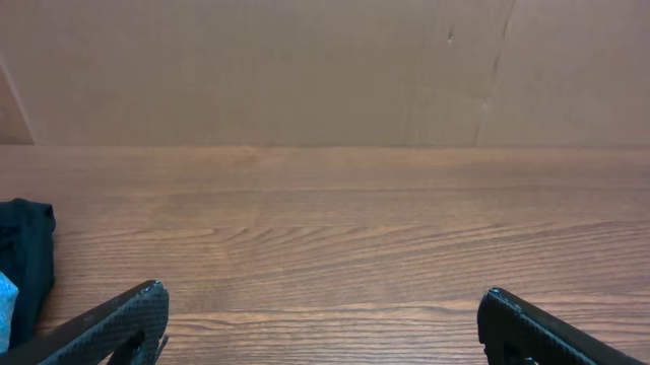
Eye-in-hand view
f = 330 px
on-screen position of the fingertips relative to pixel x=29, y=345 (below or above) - above
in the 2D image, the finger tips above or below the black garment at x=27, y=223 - below
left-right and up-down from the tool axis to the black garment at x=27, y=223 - left 271 mm; down 91 mm
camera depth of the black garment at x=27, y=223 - 297 mm
